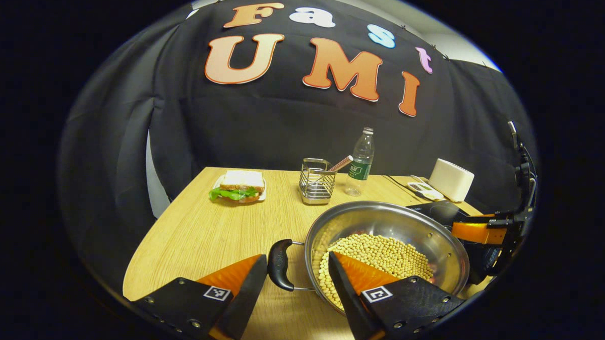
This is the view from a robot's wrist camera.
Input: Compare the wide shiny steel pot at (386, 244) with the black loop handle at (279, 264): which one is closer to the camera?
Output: the black loop handle
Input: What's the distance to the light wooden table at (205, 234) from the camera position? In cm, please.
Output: 23.8 cm
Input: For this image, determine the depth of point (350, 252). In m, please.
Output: 0.234 m
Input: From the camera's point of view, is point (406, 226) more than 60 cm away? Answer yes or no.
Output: no
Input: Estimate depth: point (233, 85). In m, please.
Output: 0.502 m
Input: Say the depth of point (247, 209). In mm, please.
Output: 342 mm
